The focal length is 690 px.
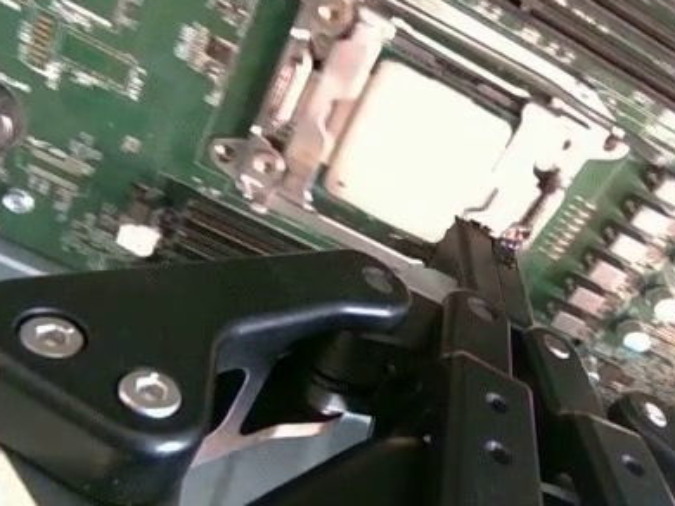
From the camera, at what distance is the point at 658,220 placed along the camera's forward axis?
187 millimetres

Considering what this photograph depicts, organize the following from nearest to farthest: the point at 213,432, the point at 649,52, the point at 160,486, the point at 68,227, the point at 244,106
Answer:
the point at 160,486, the point at 213,432, the point at 649,52, the point at 244,106, the point at 68,227

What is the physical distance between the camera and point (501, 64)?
0.178 m

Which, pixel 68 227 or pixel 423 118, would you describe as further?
pixel 68 227

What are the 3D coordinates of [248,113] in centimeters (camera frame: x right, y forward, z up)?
(-2.4, 19.9, 3.9)

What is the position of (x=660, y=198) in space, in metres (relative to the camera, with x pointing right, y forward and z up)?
(0.091, 0.186, 0.016)

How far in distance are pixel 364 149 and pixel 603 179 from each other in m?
0.069

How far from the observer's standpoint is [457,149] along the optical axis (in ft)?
0.607

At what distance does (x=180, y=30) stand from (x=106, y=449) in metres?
0.146

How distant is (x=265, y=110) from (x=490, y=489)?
140mm

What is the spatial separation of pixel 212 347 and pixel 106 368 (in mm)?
13

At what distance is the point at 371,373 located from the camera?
11.1 cm

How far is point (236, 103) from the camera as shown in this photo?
19.8 cm

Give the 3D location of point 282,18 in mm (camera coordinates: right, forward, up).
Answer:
(-13, 185, 60)

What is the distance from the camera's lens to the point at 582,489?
0.278 feet

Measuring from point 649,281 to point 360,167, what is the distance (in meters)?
0.097

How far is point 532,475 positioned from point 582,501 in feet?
0.040

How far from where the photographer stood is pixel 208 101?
0.653ft

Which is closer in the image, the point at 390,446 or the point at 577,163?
the point at 390,446

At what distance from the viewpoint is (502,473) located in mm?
76

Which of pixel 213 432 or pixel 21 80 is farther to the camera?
pixel 21 80

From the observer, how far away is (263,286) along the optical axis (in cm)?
9.9

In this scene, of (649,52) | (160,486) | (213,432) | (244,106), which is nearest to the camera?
(160,486)
